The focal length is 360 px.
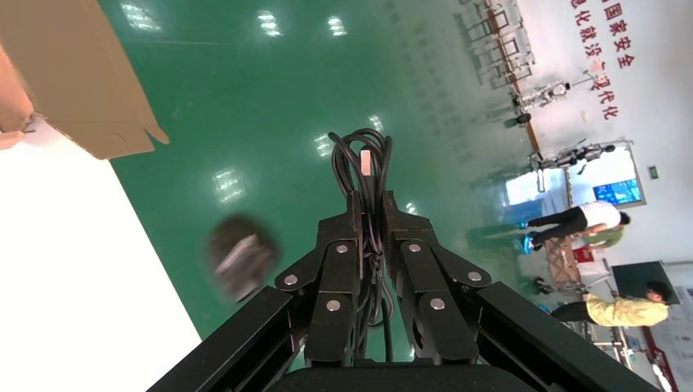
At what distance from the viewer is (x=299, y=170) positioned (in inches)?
26.83

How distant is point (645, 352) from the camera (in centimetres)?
358.8

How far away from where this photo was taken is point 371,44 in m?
1.109

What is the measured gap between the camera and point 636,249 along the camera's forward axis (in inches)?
141.75

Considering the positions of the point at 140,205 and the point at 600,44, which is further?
the point at 600,44

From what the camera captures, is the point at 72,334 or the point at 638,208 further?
the point at 638,208

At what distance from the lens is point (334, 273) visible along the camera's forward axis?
0.343ft

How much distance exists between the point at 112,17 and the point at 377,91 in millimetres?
726

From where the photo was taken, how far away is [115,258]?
0.386m

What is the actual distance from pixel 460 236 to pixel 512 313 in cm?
134.1

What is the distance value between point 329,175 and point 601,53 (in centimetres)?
389.4

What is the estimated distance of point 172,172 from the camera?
1.531 feet

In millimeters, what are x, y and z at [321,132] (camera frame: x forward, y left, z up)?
(773, 59, 146)

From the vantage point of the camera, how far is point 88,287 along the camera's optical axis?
360 millimetres

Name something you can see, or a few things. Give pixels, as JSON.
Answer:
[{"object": "mouse cord", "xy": [364, 159]}]

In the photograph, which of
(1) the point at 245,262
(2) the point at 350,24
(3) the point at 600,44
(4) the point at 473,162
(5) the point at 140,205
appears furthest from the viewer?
(3) the point at 600,44

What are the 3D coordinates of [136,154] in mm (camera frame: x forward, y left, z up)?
(432, 260, 55)

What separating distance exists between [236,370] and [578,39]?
438.7cm
